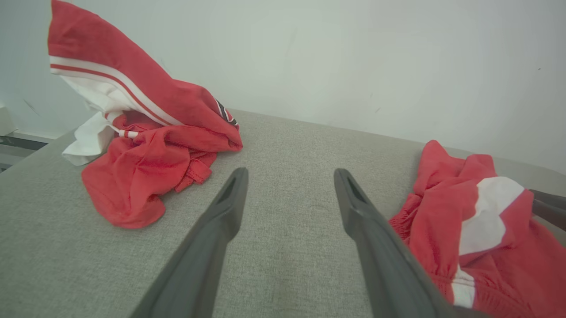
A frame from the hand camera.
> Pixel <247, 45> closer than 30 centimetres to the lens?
Nope.
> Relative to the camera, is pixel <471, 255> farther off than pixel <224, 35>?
Nope.
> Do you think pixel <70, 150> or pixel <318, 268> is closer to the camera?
Pixel <318, 268>.
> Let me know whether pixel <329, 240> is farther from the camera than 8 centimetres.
Yep.
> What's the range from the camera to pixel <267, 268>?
17.5 centimetres.
